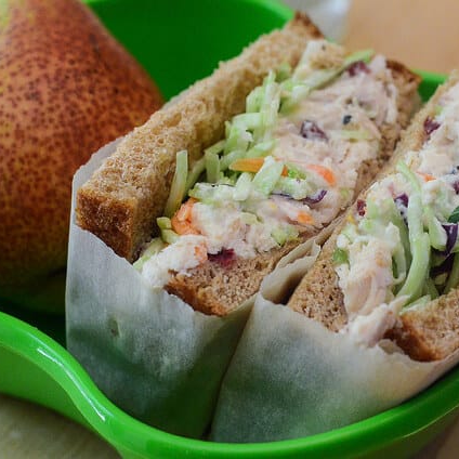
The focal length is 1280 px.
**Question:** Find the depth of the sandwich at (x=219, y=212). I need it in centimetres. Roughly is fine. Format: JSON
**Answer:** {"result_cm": 35}

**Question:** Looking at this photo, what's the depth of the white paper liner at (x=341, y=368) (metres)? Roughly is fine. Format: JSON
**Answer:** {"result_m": 0.33}

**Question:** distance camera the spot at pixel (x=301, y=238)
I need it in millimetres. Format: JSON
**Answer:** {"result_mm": 360}

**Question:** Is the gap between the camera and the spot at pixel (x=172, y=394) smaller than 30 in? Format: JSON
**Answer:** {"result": true}

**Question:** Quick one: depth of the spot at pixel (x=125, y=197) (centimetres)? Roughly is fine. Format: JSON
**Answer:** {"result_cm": 34}

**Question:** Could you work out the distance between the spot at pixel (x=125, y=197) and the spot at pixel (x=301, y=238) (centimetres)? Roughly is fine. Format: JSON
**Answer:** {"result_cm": 5}

